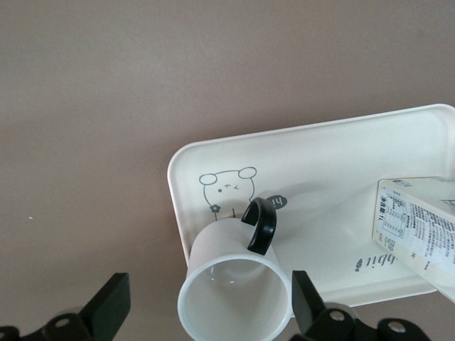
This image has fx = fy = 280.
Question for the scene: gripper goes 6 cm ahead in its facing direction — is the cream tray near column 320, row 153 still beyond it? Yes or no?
yes
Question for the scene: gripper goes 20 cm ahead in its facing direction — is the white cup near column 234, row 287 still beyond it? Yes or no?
no
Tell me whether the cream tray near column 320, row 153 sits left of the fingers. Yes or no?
no
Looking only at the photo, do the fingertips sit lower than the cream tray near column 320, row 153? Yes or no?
yes
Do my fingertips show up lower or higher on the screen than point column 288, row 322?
higher
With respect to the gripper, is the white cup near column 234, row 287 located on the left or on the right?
right
